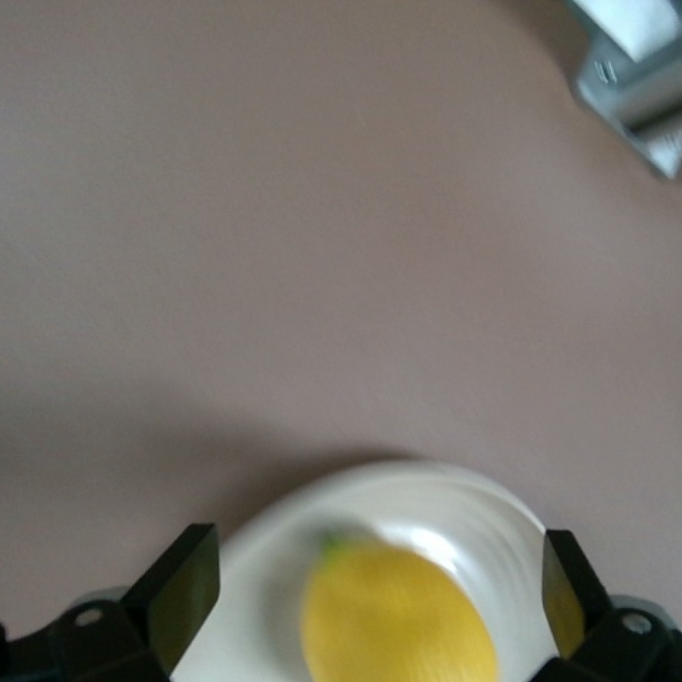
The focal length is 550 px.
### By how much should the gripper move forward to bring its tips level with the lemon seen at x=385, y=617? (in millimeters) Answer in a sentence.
The along-axis distance from the fingertips to the lemon seen at x=385, y=617 works out to 25 mm.

